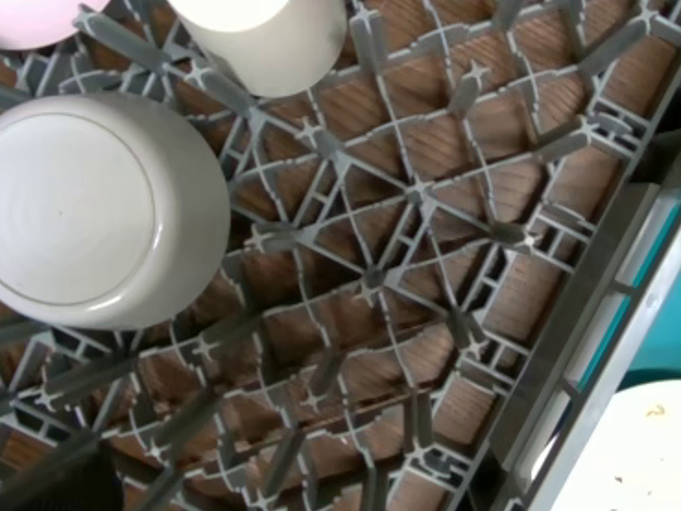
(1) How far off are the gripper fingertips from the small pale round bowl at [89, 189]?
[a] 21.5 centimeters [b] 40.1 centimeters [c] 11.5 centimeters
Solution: [a] 21.5 centimeters
